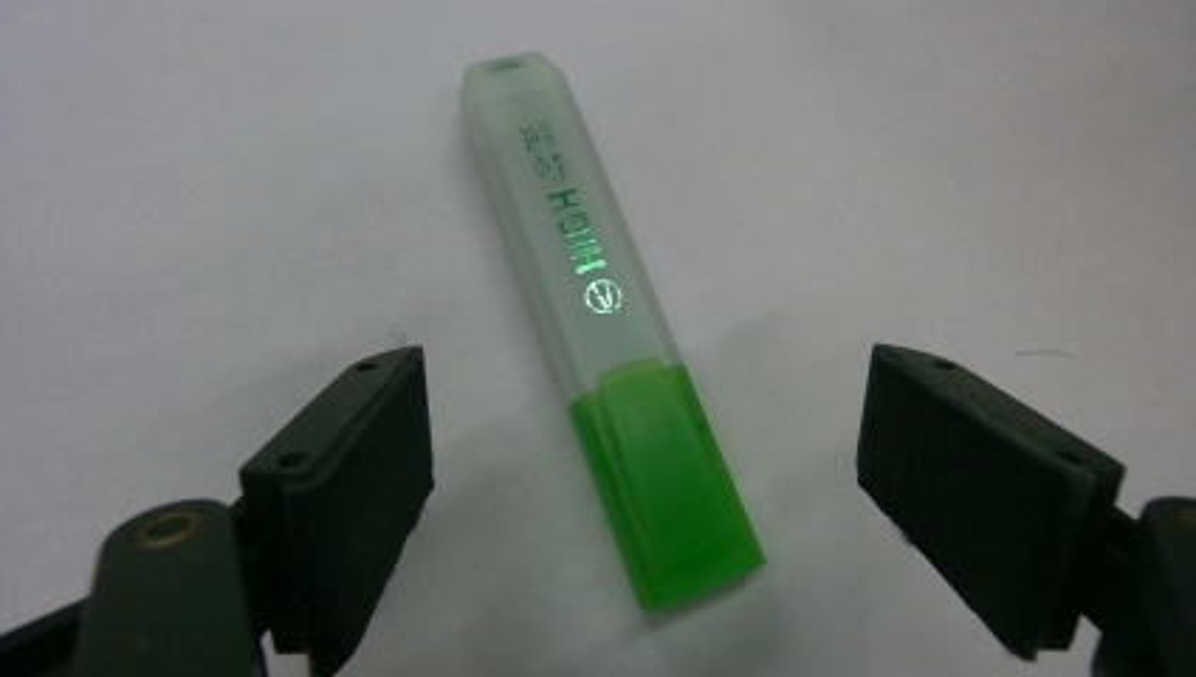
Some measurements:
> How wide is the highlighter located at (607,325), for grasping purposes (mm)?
24 millimetres, roughly.
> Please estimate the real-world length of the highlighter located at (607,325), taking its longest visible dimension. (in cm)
I'd say 11.9 centimetres.
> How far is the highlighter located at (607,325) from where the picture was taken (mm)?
120 millimetres, roughly.
